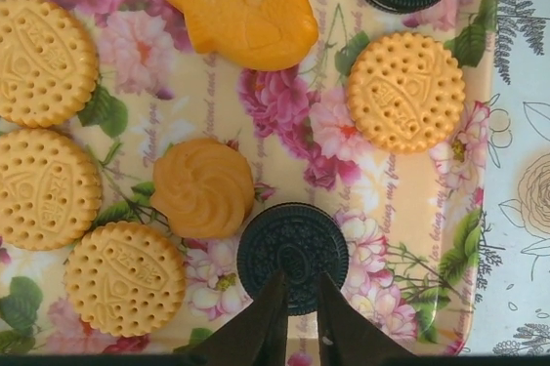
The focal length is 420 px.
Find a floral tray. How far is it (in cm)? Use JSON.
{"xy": [401, 250], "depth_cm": 18.5}
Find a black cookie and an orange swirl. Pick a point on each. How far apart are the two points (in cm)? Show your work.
Black cookie: pixel (292, 242), depth ≈ 17.0 cm
Orange swirl: pixel (201, 185), depth ≈ 16.3 cm
Gap in the image plane ≈ 4.1 cm
Depth gap = 17.0 - 16.3 = 0.7 cm
Straight-line distance = √(gap in the image plane² + depth gap²) = √(4.1² + 0.7²) = 4.2 cm
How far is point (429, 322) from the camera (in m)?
0.19
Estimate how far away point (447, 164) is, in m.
0.18
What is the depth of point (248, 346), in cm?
8.1
